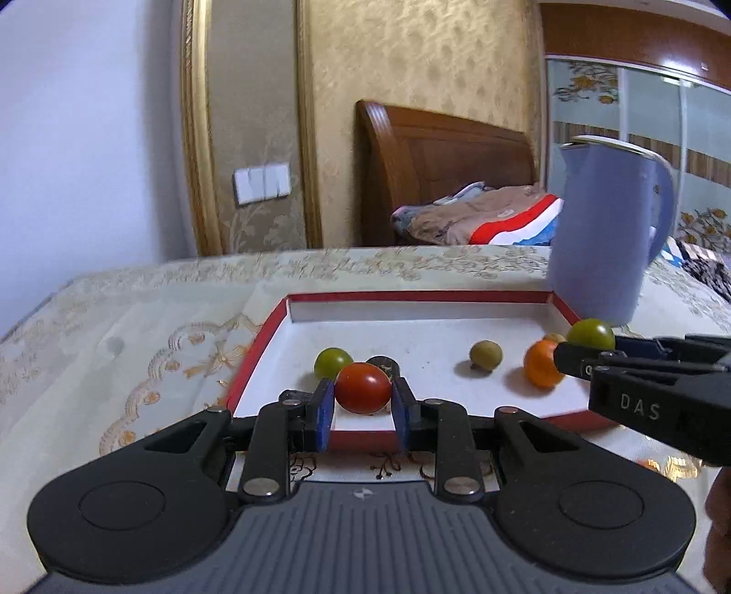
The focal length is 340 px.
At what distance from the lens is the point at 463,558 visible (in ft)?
0.136

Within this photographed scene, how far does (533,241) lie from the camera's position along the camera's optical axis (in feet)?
3.980

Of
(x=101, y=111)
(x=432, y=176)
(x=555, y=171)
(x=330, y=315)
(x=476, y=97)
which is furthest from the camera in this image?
(x=555, y=171)

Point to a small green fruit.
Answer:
(331, 362)

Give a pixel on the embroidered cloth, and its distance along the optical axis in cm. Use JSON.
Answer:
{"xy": [137, 329], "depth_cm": 38.7}

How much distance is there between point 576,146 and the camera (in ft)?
1.088

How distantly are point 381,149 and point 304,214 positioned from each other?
367 millimetres

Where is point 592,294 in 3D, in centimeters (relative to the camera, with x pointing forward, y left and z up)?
(36.7, -29.4, 1.2)

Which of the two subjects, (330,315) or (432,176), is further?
(432,176)

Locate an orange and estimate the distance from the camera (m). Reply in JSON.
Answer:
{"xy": [539, 370], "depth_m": 0.267}

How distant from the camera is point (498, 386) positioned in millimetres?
286

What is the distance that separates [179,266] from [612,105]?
383.6 cm

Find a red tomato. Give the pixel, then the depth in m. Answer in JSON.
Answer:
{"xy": [363, 387], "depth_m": 0.146}

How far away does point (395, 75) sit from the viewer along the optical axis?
1.200 metres

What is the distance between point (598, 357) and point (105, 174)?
0.991 m

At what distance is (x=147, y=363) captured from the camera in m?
0.324

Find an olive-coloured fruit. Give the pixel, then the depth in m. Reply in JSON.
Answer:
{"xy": [485, 354], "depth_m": 0.294}

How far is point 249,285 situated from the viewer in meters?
0.499

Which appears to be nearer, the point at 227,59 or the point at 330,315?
the point at 330,315

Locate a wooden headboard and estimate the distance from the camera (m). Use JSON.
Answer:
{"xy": [438, 174], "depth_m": 1.400}

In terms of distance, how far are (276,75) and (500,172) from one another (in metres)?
1.491

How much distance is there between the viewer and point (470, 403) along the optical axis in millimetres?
270

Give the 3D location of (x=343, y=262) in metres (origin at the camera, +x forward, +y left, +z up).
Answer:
(0.567, 0.032, 0.070)
